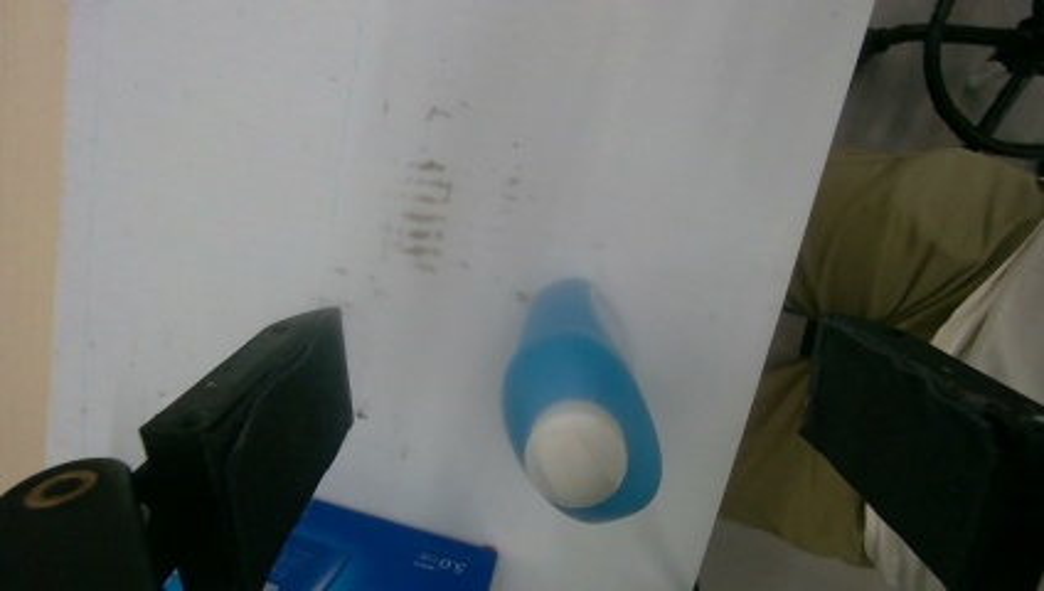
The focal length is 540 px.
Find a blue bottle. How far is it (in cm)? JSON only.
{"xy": [582, 429], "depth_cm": 16.5}
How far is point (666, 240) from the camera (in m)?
0.340
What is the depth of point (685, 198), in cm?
33.5
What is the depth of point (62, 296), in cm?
39.3
